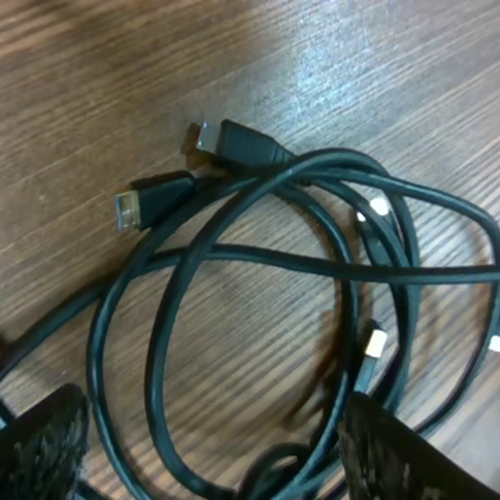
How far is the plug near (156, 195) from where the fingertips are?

About 7.2 cm.

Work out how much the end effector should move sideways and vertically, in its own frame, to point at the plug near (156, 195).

Left 1.9 cm, up 2.5 cm.

